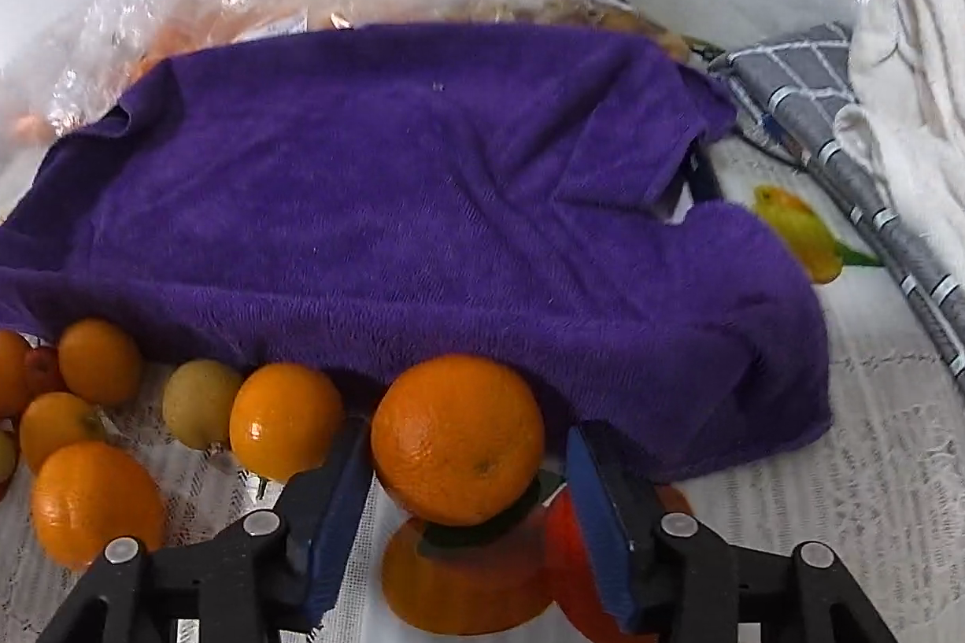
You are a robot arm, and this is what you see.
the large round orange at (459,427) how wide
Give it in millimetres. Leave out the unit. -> 39
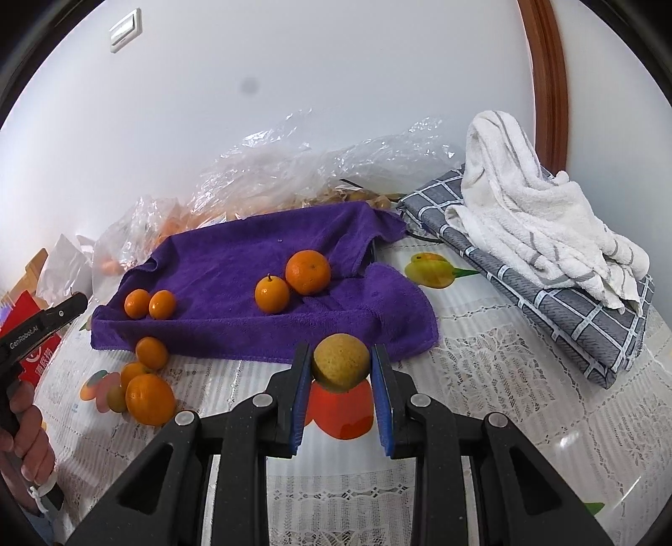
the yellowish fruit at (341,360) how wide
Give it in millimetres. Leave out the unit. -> 26
